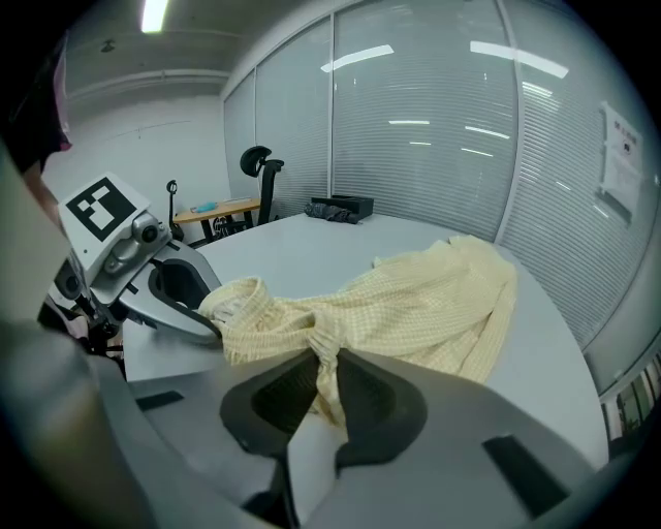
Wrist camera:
What's the camera depth reading for the spot at (427,353)? Reply in plain English. Answer: The distance between the lens and the spot at (427,353) is 139 mm.
Does the spot at (305,179) sit beyond the 470 mm mark from the camera? Answer: Yes
Would you say the spot at (243,338) or the spot at (337,267) is farther from the camera? Reply in plain English. Answer: Ranking the spot at (243,338) and the spot at (337,267) by depth, the farther comes out as the spot at (337,267).
What is the depth value of the spot at (450,284)? Reply in plain English. Answer: The spot at (450,284) has a depth from the camera of 242 mm.
What's the length of the vector from the spot at (305,179) to the spot at (450,284)? Reply in plain English. Answer: In the real scene, the spot at (305,179) and the spot at (450,284) are separated by 1277 mm, point to point.
How far into the scene is the spot at (286,167), counting from the camera? Reply in plain English. Answer: Along the camera's viewing axis, the spot at (286,167) is 1241 mm out.
